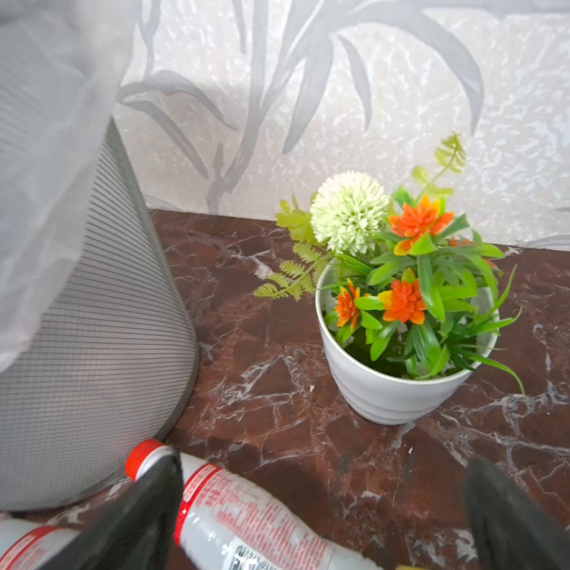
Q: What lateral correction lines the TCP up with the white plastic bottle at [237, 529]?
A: left 49mm
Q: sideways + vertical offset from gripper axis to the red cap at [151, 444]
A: left 134mm; down 139mm
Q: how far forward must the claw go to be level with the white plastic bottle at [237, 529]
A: 55mm
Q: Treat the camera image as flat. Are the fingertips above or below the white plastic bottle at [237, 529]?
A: above
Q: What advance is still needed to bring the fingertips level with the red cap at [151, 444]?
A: 121mm
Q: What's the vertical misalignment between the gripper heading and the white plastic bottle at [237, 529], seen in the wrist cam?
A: down 129mm
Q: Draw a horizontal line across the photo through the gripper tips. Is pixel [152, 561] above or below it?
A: below
